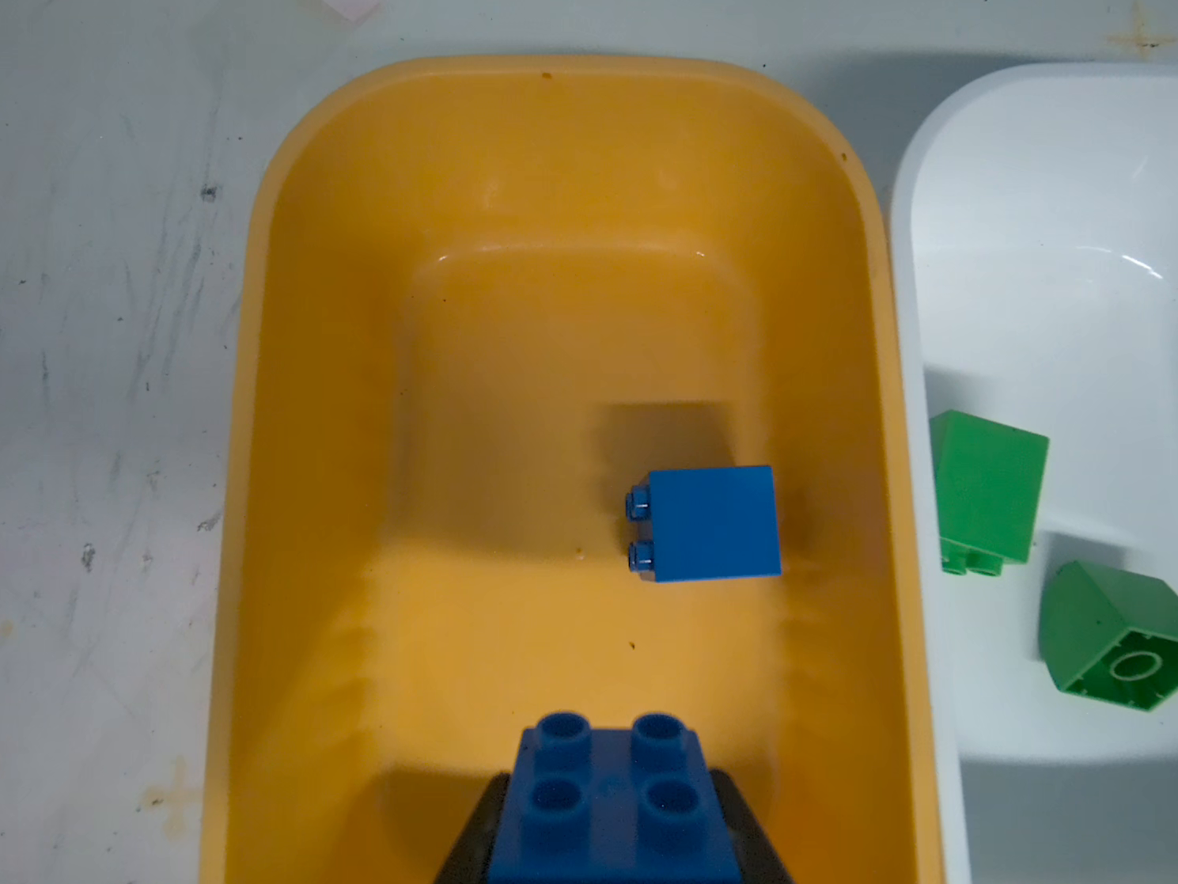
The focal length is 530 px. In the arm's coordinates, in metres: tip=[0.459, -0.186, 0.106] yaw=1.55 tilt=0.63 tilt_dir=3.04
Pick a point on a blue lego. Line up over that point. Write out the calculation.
Blue lego: pixel (612, 844)
Spot straight below the gripper: (601, 794)
Offset right in the image ~ 0.001 m
Offset up in the image ~ 0.002 m
Image right, in the arm's axes = (cos(yaw), sin(yaw)) = (cos(1.55), sin(1.55)) = (0.021, 1.000)
Image up, in the arm's axes = (-sin(yaw), cos(yaw)) = (-1.000, 0.021)
Move = offset right * image right + offset up * image up = 0.001 * (0.021, 1.000) + 0.002 * (-1.000, 0.021) = (-0.002, 0.001) m
New position = tip + move = (0.459, -0.186) + (-0.002, 0.001) = (0.457, -0.185) m
Length of the move = sqrt((-0.002)**2 + 0.001**2) = 0.002 m
Already lined up (within 0.02 m)? 0.002 < 0.02, so yes
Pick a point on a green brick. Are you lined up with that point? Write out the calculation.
Green brick: pixel (1124, 643)
Spot straight below the gripper: (601, 794)
Offset right in the image ~ 0.171 m
Offset up in the image ~ 0.015 m
Image right, in the arm's axes = (cos(yaw), sin(yaw)) = (cos(1.55), sin(1.55)) = (0.021, 1.000)
Image up, in the arm's axes = (-sin(yaw), cos(yaw)) = (-1.000, 0.021)
Move = offset right * image right + offset up * image up = 0.171 * (0.021, 1.000) + 0.015 * (-1.000, 0.021) = (-0.011, 0.171) m
New position = tip + move = (0.459, -0.186) + (-0.011, 0.171) = (0.448, -0.015) m
Length of the move = sqrt((-0.011)**2 + 0.171**2) = 0.171 m
Lined up (within 0.02 m)? 0.171 >= 0.02, so no
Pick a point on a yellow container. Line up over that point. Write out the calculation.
Yellow container: pixel (570, 256)
Spot straight below the gripper: (601, 794)
Offset right in the image ~ -0.006 m
Offset up in the image ~ 0.146 m
Image right, in the arm's axes = (cos(yaw), sin(yaw)) = (cos(1.55), sin(1.55)) = (0.021, 1.000)
Image up, in the arm's axes = (-sin(yaw), cos(yaw)) = (-1.000, 0.021)
Move = offset right * image right + offset up * image up = -0.006 * (0.021, 1.000) + 0.146 * (-1.000, 0.021) = (-0.146, -0.003) m
New position = tip + move = (0.459, -0.186) + (-0.146, -0.003) = (0.313, -0.189) m
Length of the move = sqrt((-0.146)**2 + (-0.003)**2) = 0.146 m
Already lined up (within 0.02 m)? 0.146 >= 0.02, so no
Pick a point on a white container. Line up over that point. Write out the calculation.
White container: pixel (1140, 220)
Spot straight below the gripper: (601, 794)
Offset right in the image ~ 0.193 m
Offset up in the image ~ 0.148 m
Image right, in the arm's axes = (cos(yaw), sin(yaw)) = (cos(1.55), sin(1.55)) = (0.021, 1.000)
Image up, in the arm's axes = (-sin(yaw), cos(yaw)) = (-1.000, 0.021)
Move = offset right * image right + offset up * image up = 0.193 * (0.021, 1.000) + 0.148 * (-1.000, 0.021) = (-0.144, 0.196) m
New position = tip + move = (0.459, -0.186) + (-0.144, 0.196) = (0.315, 0.010) m
Length of the move = sqrt((-0.144)**2 + 0.196**2) = 0.243 m
Already lined up (within 0.02 m)? 0.243 >= 0.02, so no
